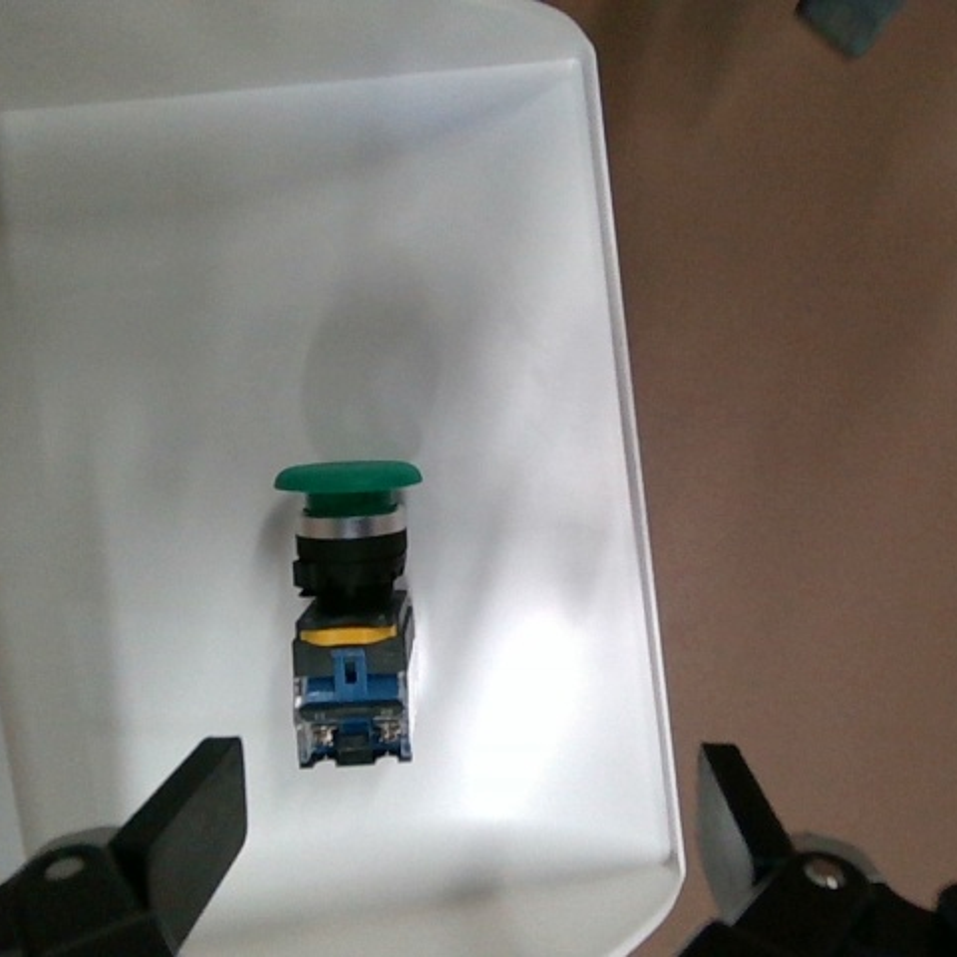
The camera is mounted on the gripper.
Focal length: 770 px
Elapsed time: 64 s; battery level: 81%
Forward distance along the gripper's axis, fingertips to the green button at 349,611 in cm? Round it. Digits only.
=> 5
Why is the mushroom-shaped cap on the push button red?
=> The cap on the push button is actually green, not red.
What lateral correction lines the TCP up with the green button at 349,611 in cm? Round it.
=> left 4
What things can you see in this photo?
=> I can see a push button switch, a pale tray, two dark gripper fingers, a brown surface and part of a dark object in the top right corner.
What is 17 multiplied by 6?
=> 17 multiplied by 6 is 102.
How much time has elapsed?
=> The elapsed time is 64 seconds.
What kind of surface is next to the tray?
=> The tray is next to a plain brown surface.
